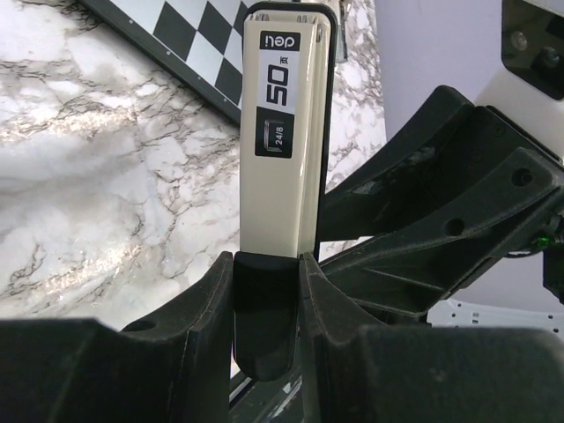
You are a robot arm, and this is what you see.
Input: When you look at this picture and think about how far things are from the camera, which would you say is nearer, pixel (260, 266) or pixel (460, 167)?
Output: It looks like pixel (260, 266) is nearer.
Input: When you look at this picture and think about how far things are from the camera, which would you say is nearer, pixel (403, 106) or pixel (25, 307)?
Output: It looks like pixel (25, 307) is nearer.
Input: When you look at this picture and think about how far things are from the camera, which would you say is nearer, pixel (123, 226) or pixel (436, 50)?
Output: It looks like pixel (123, 226) is nearer.
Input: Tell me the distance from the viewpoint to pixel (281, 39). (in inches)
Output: 4.4 inches, roughly.
